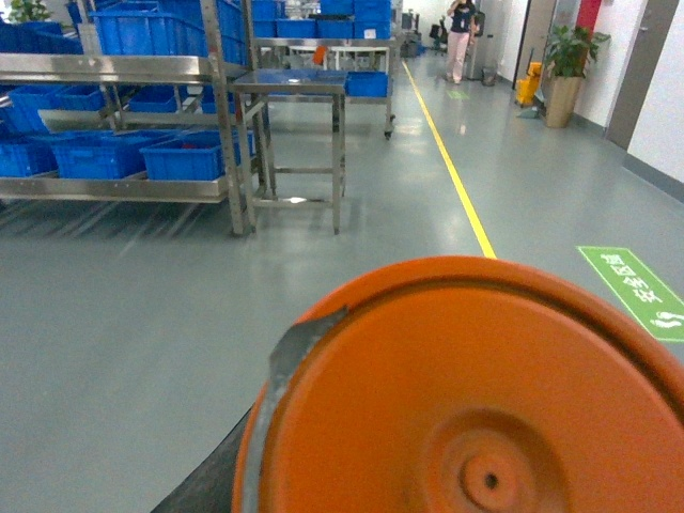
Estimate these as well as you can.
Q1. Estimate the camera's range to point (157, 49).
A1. 1.77 metres

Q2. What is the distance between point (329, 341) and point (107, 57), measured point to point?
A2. 2.15 metres

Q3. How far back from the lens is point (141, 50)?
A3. 1.78 metres

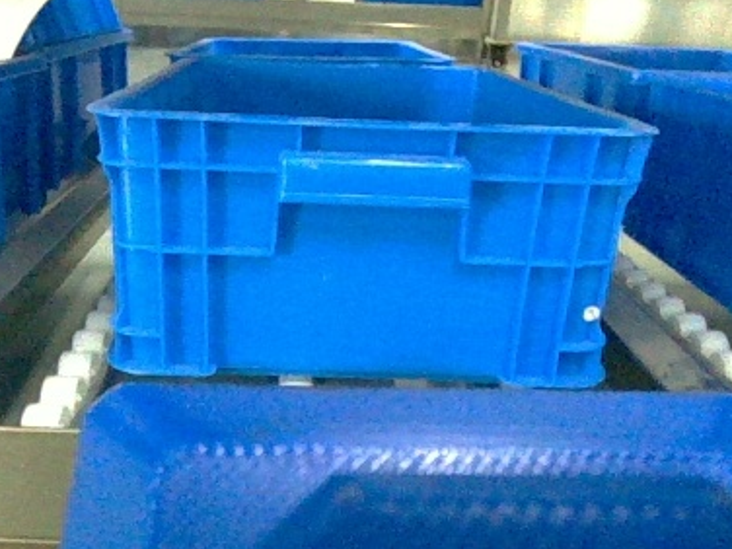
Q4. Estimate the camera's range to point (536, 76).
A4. 1.15 metres

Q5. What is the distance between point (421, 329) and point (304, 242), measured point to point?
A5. 0.09 metres

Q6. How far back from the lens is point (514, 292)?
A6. 0.47 metres

